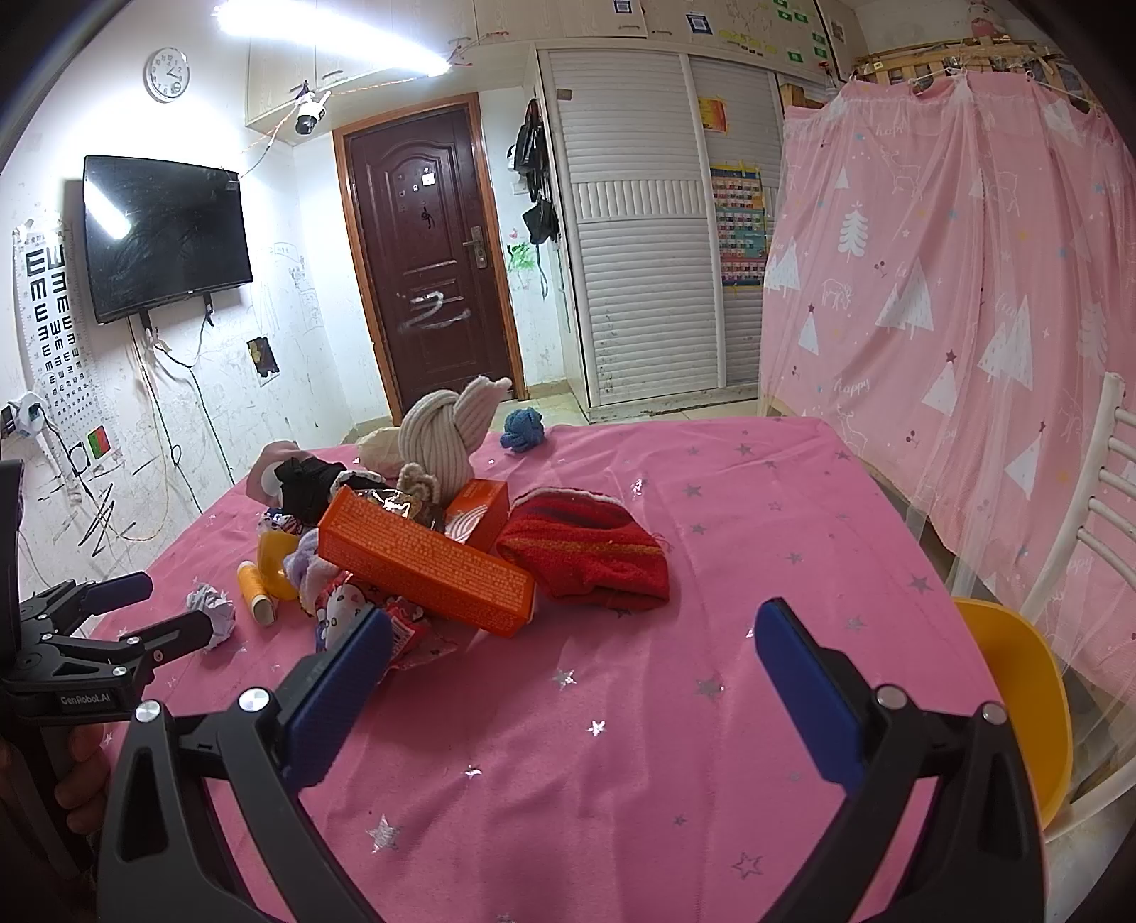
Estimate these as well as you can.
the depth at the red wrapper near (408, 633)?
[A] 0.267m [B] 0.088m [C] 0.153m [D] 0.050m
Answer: [C]
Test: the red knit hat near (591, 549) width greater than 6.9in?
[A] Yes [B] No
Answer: [B]
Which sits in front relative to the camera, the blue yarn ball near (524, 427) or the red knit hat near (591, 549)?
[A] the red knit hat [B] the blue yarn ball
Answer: [A]
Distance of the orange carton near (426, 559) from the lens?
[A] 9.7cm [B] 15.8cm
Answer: [B]
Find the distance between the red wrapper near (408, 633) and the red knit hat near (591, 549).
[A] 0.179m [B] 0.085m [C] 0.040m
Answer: [B]
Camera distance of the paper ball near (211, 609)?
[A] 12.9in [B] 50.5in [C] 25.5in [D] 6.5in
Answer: [D]
